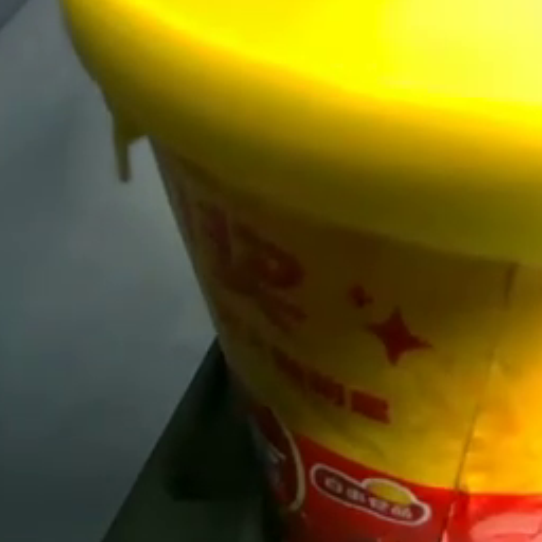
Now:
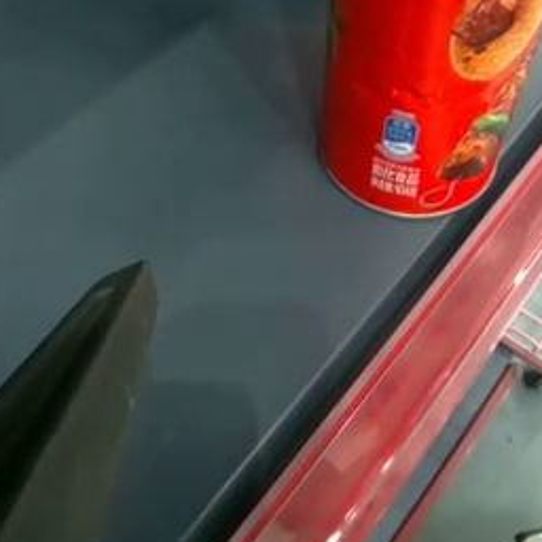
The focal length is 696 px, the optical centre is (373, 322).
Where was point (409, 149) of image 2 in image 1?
out of view
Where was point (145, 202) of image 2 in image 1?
out of view
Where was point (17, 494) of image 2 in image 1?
on the gripper
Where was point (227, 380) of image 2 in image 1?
out of view
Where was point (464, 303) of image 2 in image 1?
out of view
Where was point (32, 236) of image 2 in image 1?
out of view
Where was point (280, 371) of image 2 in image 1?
out of view
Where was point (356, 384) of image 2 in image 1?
out of view
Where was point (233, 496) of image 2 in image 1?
out of view
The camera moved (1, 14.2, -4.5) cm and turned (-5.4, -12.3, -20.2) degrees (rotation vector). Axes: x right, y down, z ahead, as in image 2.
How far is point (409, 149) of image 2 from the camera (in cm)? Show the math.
In image 1: out of view, so can't triangulate
Depth ≈ 21.9 cm
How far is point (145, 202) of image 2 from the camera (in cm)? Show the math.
In image 1: out of view, so can't triangulate
Depth ≈ 23.8 cm
